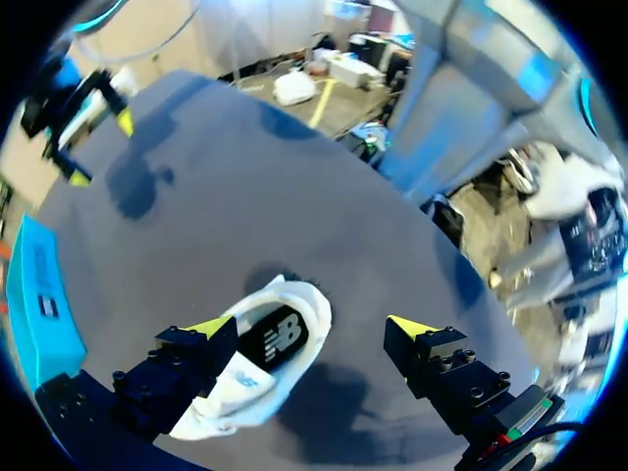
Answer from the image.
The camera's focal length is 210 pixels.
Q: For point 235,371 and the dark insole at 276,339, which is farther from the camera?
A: dark insole at 276,339
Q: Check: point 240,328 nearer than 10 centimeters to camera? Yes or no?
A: No.
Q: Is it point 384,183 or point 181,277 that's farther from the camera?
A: point 384,183
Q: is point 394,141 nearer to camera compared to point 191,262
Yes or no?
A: No.
